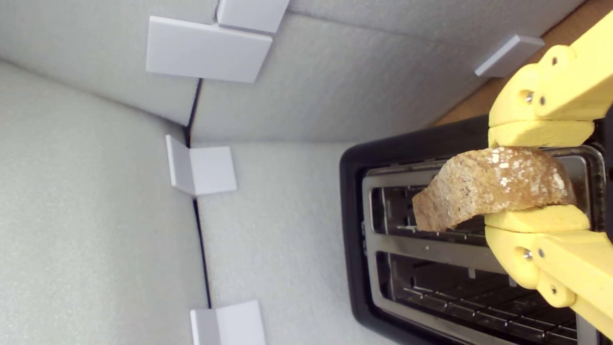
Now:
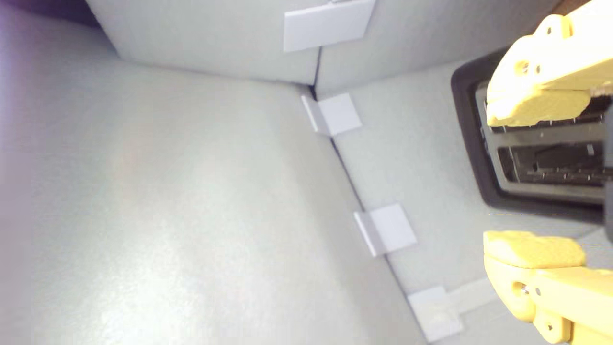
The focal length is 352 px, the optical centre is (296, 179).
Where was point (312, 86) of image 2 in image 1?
[186, 128]
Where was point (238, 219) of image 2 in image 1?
out of view
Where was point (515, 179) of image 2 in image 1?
[390, 294]
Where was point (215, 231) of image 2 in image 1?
out of view
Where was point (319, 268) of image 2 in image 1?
out of view
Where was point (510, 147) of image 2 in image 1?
[390, 254]
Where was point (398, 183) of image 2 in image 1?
[263, 269]
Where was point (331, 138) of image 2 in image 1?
[194, 198]
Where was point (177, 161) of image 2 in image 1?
out of view
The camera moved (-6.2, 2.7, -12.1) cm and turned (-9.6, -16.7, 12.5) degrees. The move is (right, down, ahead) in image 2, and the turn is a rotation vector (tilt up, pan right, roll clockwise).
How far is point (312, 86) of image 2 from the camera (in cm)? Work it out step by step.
Match in image 1: (186, 128)
Lens distortion: small
Without the rotation = (186, 128) rotated by (9.6, 16.7, -12.5) degrees = (275, 84)
Shift in x = 275 - 312 = -37 px
Pixels from centre = 275 - 296 = -21 px
Depth = (focal length * move right - pixels from centre * move ahead) / shift = (352 * (-6.2) - (-21) * (-12.1)) / (-37) = (-2182.4 - 254.1) / (-37) = -2436.5 / (-37) = 65.9 cm
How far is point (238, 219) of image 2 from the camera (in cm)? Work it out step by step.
Match in image 1: out of view, so can't triangulate
Depth by eye: about 39.9 cm
